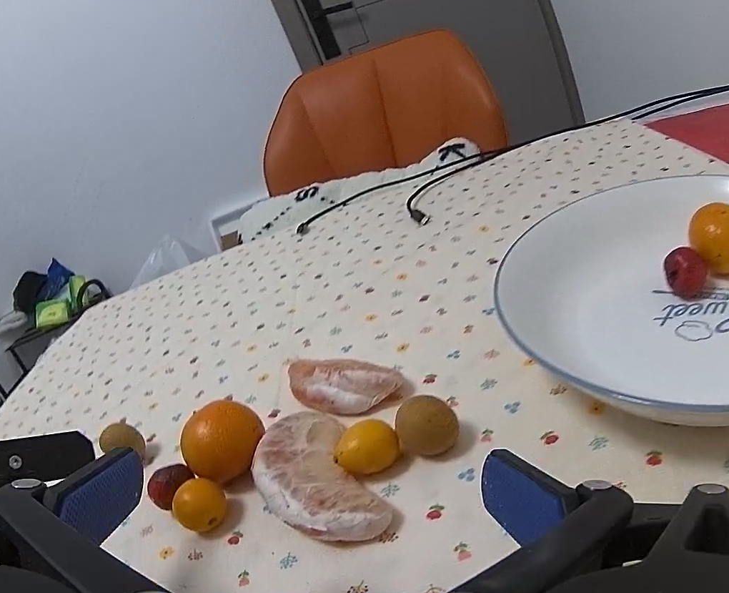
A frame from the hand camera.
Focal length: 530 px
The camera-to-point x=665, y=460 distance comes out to 17.4 cm.
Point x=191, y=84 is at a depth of 162.7 cm.
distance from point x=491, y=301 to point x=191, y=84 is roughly 162.3 cm
